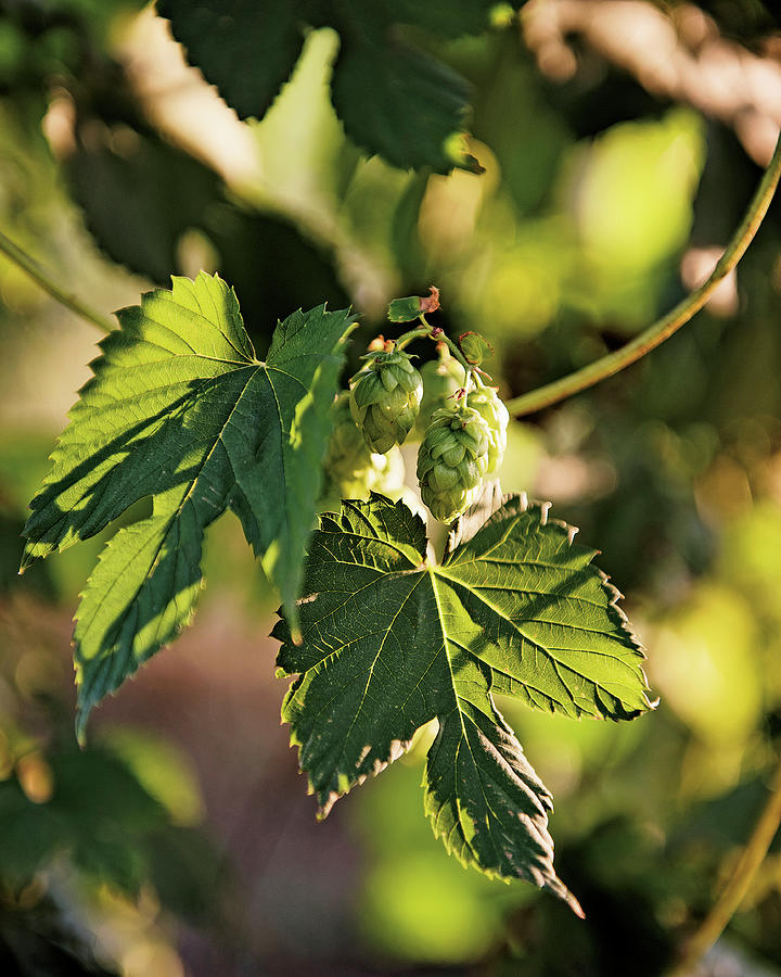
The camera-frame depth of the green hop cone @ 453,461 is 11.7 in.
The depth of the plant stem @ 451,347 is 12.6 in.
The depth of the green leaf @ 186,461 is 11.8 in.
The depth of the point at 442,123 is 15.5 in.
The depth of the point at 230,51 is 15.1 in.
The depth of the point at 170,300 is 12.2 in.
